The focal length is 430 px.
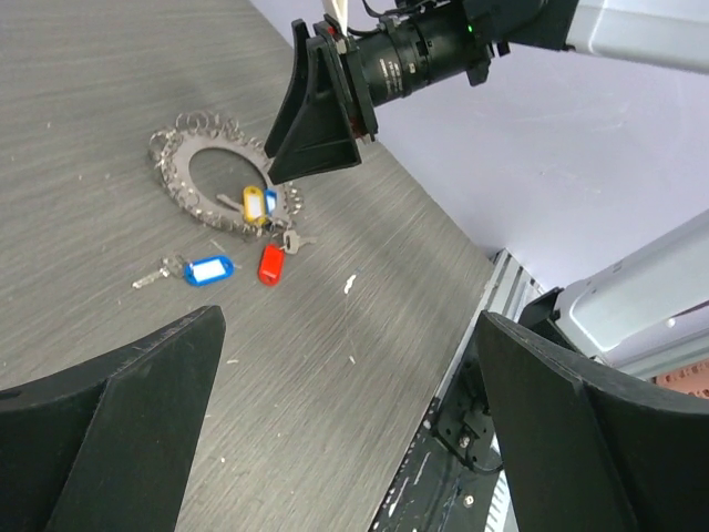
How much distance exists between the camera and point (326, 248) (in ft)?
1.62

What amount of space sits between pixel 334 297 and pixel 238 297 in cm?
10.8

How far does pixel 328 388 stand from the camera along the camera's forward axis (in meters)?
0.40

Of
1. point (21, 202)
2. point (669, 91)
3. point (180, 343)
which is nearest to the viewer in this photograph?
point (180, 343)

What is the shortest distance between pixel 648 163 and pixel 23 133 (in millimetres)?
726

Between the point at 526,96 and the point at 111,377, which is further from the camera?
the point at 526,96

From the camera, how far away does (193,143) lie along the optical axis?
1.508 feet

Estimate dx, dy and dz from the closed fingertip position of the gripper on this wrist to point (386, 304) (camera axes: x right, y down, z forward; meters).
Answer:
(0.039, 0.025, 0.357)

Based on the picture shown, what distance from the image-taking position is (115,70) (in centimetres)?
44.9

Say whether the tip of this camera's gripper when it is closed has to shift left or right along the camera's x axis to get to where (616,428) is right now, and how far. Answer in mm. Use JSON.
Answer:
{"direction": "right", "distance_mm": 45}

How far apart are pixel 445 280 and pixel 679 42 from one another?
0.37 metres

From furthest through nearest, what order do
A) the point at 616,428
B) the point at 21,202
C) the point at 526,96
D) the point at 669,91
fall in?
the point at 526,96 > the point at 669,91 > the point at 21,202 > the point at 616,428

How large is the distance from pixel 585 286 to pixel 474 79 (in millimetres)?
213

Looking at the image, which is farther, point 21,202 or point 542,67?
point 542,67

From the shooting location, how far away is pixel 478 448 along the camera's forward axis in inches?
18.03

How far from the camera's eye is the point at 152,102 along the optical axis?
1.493ft

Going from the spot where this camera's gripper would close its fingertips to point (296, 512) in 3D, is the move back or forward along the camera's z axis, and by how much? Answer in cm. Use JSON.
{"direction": "forward", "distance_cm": 17.7}

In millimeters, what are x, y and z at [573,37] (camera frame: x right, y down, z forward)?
(152, -161, 299)

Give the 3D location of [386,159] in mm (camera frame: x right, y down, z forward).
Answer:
(49, -170, 680)

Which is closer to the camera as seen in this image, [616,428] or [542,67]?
[616,428]

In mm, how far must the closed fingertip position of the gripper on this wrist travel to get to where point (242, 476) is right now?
231

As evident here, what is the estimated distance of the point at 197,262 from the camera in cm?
38.4

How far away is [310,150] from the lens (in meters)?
0.36

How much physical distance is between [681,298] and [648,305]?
0.02 metres

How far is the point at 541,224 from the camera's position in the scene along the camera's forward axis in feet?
2.32

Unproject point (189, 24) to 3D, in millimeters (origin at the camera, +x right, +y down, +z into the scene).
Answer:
(-216, -319, 565)

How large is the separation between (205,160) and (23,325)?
0.24 meters
